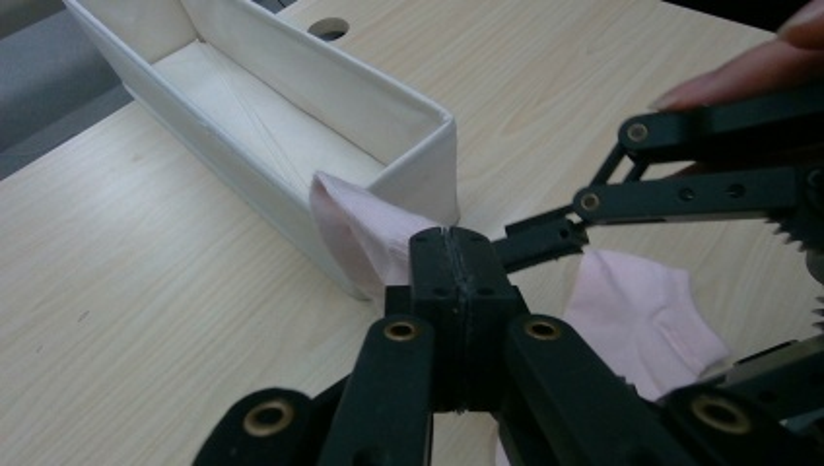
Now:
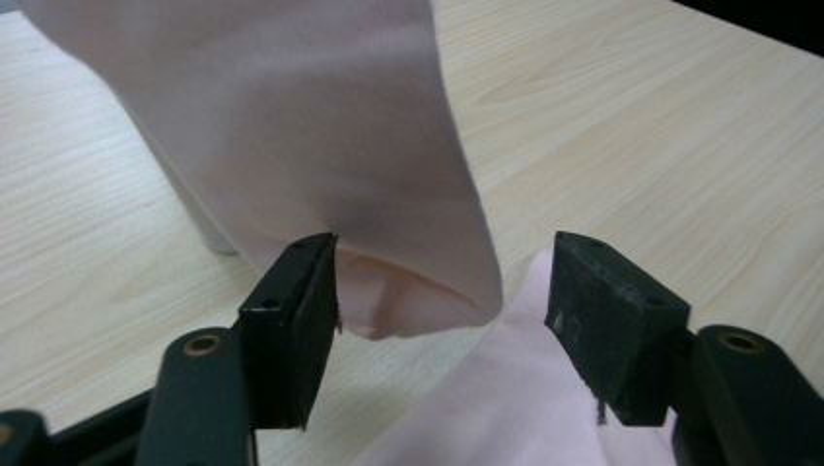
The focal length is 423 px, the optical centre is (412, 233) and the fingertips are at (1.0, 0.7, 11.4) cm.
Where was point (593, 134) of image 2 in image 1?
[598, 144]
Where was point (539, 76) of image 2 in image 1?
[544, 97]
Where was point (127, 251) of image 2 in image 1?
[299, 311]
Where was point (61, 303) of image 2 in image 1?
[275, 358]
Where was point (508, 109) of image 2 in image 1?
[529, 134]
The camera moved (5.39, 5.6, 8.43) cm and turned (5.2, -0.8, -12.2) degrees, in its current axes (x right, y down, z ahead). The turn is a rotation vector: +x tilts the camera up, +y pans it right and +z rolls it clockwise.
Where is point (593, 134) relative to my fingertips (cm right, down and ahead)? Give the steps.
Same point in image 1: (598, 144)
Lens distortion: small
With the camera's turn undone = (598, 144) rotated by (-5.2, 0.8, 12.2) degrees = (614, 224)
Disparity in y = 224 - 134 = 90 px
Pixels from centre = 224 - 233 = -9 px
Depth = (focal length * move down - pixels from centre * move ahead) / disparity = (423 * 5.6 - (-9) * 8.43) / 90 = (2368.8 - (-75.87)) / 90 = 2444.67 / 90 = 27.2 cm
Right of the camera ≈ 11.8 cm
Down from the camera ≈ -6.4 cm
From the fingertips = (right, down, depth) - fingertips = (11.8, -6.4, 27.2) - (1.0, 0.7, 11.4) = (10.8, -7.1, 15.8) cm
Between the fingers? no
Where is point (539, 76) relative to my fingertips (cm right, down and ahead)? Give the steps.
Same point in image 1: (544, 97)
Lens distortion: small
With the camera's turn undone = (544, 97) rotated by (-5.2, 0.8, 12.2) degrees = (569, 168)
Disparity in y = 168 - 76 = 92 px
Pixels from centre = 168 - 233 = -65 px
Depth = (focal length * move down - pixels from centre * move ahead) / disparity = (423 * 5.6 - (-65) * 8.43) / 92 = (2368.8 - (-547.95)) / 92 = 2916.75 / 92 = 31.7 cm
Right of the camera = (x - centre x) * depth / focal length = (539 - 412) * 31.7 / 423 = 9.5 cm
Down from the camera = (y - centre y) * depth / focal length = (76 - 233) * 31.7 / 423 = -11.8 cm
From the fingertips = (right, down, depth) - fingertips = (9.5, -11.8, 31.7) - (1.0, 0.7, 11.4) = (8.5, -12.5, 20.3) cm
Between the fingers? no
